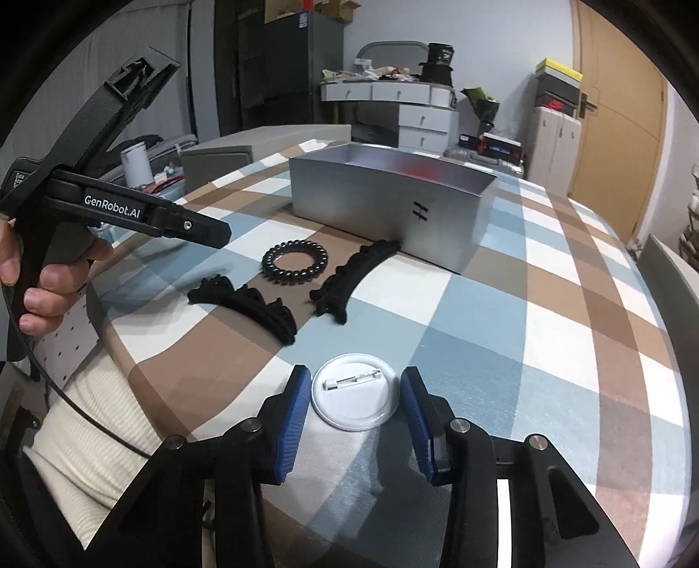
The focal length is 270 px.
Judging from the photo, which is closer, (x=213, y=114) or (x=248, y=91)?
(x=248, y=91)

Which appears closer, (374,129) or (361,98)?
(361,98)

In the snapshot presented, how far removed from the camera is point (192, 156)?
58.1 cm

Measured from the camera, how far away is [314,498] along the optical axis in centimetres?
8.6

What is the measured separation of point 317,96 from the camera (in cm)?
158.9

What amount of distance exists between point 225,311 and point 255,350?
43 millimetres

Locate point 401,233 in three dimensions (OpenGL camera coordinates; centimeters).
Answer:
(3.5, 5.6, -20.7)

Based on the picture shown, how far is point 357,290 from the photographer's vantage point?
0.18 meters

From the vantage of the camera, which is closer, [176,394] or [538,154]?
[176,394]

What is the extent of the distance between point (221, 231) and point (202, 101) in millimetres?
3245

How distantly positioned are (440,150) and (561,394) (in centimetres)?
177.7

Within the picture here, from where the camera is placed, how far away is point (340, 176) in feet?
0.68

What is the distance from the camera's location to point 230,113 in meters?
2.00

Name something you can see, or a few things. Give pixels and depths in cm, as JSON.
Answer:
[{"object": "white pin badge", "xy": [354, 396], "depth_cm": 12.0}]

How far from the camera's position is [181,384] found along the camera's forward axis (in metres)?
0.12

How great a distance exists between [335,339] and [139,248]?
0.27 m

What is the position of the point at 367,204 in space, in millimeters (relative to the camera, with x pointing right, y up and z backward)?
(8, 81, -210)

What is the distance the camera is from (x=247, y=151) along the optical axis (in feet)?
1.50
